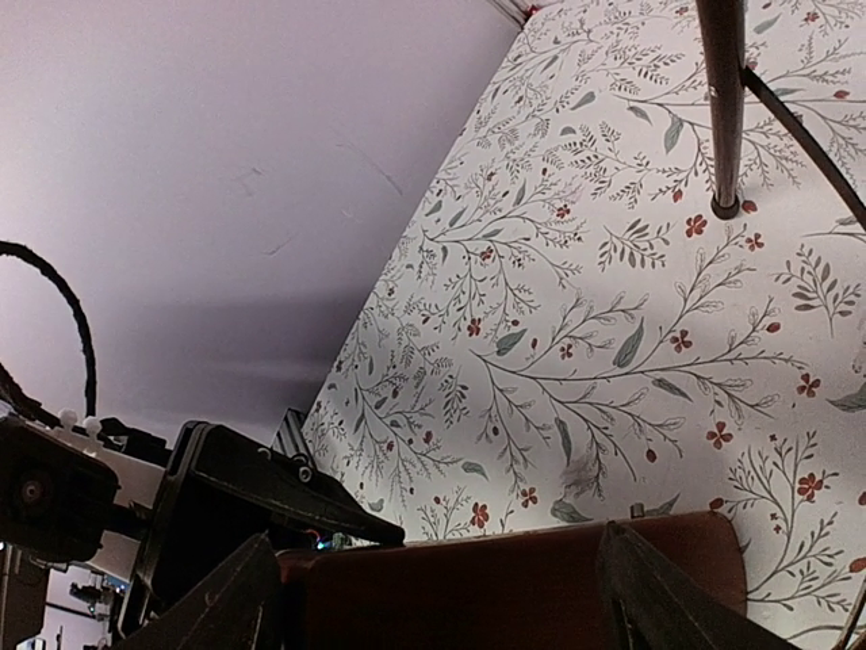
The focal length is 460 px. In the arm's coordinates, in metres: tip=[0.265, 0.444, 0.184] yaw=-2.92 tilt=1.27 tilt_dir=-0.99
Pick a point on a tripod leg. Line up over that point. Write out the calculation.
Tripod leg: at (723, 19)
Spot straight below the gripper: (514, 565)
Offset right in the picture ~ 0.113 m
Offset up in the picture ~ 0.093 m
Picture right, in the arm's axes = (cos(yaw), sin(yaw)) = (cos(-2.92), sin(-2.92)) = (-0.976, -0.220)
Picture up, in the arm's axes = (-sin(yaw), cos(yaw)) = (0.220, -0.976)
Move = offset right * picture right + offset up * picture up = 0.113 * (-0.976, -0.220) + 0.093 * (0.220, -0.976) = (-0.090, -0.116) m
Goal = tip + move = (0.265, 0.444) + (-0.090, -0.116) = (0.175, 0.328) m
Length of the move = sqrt((-0.090)**2 + (-0.116)**2) = 0.147 m
Lined up to begin with (within 0.02 m)? 0.147 >= 0.02, so no
